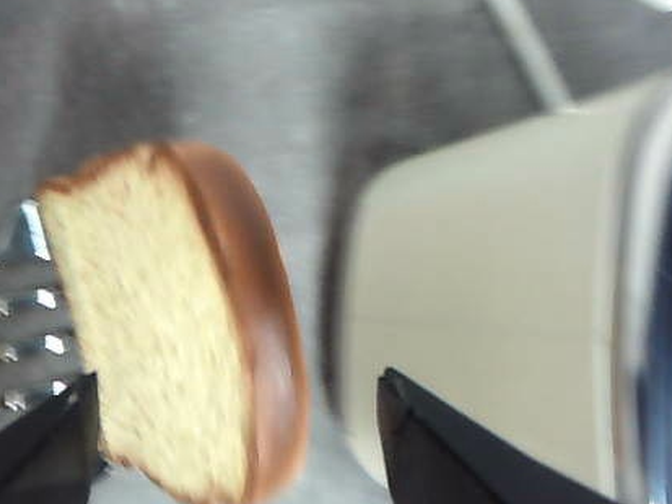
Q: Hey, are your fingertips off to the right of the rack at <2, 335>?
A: yes
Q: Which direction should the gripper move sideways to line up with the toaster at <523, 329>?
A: right
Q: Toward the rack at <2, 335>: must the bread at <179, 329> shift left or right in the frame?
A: left
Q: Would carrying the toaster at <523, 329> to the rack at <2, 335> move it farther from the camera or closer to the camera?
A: farther
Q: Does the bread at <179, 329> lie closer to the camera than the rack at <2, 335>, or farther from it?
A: closer
